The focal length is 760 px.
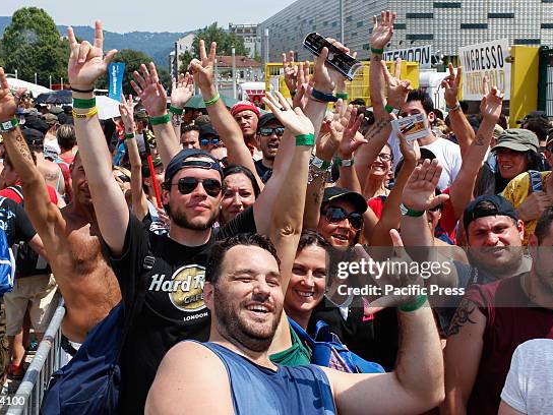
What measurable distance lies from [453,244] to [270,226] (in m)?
1.67

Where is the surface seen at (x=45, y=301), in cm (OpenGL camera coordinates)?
(-231, -94, -763)

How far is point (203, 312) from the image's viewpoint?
3472mm

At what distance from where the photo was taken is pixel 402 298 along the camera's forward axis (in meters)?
2.83

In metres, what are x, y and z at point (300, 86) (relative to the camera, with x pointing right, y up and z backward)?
(0.15, 0.77, -4.92)

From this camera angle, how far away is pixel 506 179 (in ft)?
18.7

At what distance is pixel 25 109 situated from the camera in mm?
19955

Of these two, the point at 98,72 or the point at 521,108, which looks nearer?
the point at 98,72

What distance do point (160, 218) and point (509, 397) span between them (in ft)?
10.3

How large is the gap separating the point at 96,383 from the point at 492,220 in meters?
2.09

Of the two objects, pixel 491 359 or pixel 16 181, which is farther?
pixel 16 181

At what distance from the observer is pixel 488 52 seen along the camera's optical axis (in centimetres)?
1071

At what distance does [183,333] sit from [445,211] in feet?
8.30

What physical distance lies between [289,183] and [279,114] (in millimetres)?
397

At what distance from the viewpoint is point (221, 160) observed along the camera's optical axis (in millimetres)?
6379

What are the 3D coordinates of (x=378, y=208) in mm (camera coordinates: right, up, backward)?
(726, -4, -5445)

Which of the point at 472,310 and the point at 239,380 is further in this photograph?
the point at 472,310

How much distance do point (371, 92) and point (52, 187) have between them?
3.11 m

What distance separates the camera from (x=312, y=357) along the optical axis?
3275mm

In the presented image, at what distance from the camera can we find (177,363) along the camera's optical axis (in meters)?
2.64

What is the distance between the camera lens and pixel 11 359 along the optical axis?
23.4 feet

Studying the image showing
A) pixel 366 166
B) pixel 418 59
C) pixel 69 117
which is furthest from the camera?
pixel 418 59

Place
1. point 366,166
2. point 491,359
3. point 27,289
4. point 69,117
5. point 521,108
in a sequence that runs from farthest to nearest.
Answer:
point 69,117 → point 521,108 → point 27,289 → point 366,166 → point 491,359
